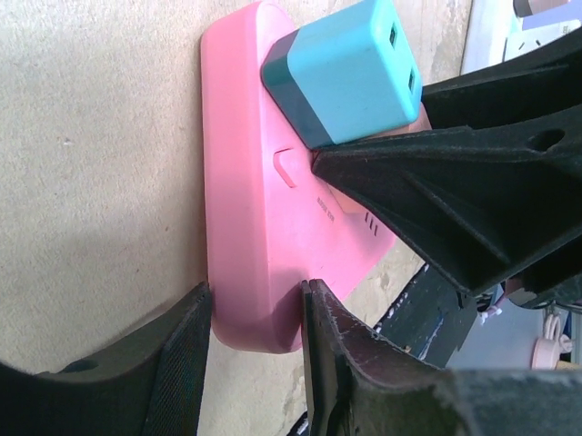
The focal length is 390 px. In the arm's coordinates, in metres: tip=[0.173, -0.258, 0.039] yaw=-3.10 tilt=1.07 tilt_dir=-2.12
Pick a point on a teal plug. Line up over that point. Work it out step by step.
Teal plug: at (341, 74)
Where the gripper would land: (262, 285)
Error right in the picture ≈ 0.002 m
Error up in the picture ≈ 0.072 m
Picture right, in the arm's axes = (cos(yaw), sin(yaw)) = (cos(-3.10), sin(-3.10)) = (-0.999, -0.042)
Picture up, in the arm's axes = (-sin(yaw), cos(yaw)) = (0.042, -0.999)
Move = error right × picture right + error up × picture up = 0.002 × (-0.999, -0.042) + 0.072 × (0.042, -0.999) = (0.001, -0.072) m
New position = tip + move = (0.173, -0.258) + (0.001, -0.072) = (0.174, -0.330) m
Length of the move = √(0.001² + (-0.072)²) = 0.072 m
Lined up already (within 0.02 m)? 0.072 ≥ 0.02, so no
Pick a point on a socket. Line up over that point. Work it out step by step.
Socket: at (242, 228)
Where the gripper would land: (262, 285)
Error right in the picture ≈ -0.011 m
Error up in the picture ≈ 0.021 m
Picture right, in the arm's axes = (cos(yaw), sin(yaw)) = (cos(-3.10), sin(-3.10)) = (-0.999, -0.042)
Picture up, in the arm's axes = (-sin(yaw), cos(yaw)) = (0.042, -0.999)
Move = error right × picture right + error up × picture up = -0.011 × (-0.999, -0.042) + 0.021 × (0.042, -0.999) = (0.012, -0.021) m
New position = tip + move = (0.173, -0.258) + (0.012, -0.021) = (0.185, -0.279) m
Length of the move = √(0.012² + (-0.021)²) = 0.024 m
Lined up already (within 0.02 m)? 0.024 ≥ 0.02, so no
